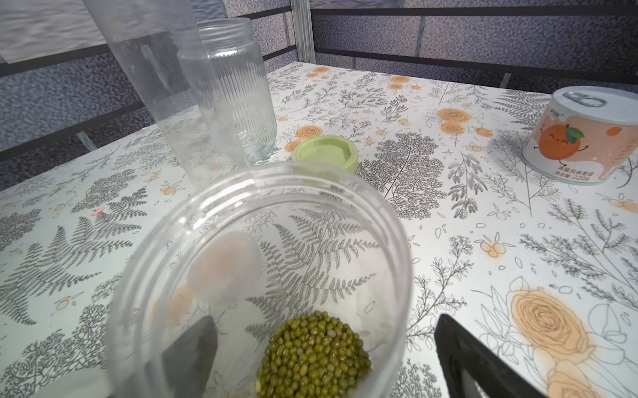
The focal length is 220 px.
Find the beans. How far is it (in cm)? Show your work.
Position in the image: (314, 352)
Edges: (264, 354), (368, 354)
Size in the image = 368 - 264 = 104 px
Real size ~ 6.0 cm
Distance = focal length * real size / size in the image = 220 * 6.0 / 104 = 12.7 cm
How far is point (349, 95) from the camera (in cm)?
42.6
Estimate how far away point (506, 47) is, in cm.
42.7
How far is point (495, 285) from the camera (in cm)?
16.0
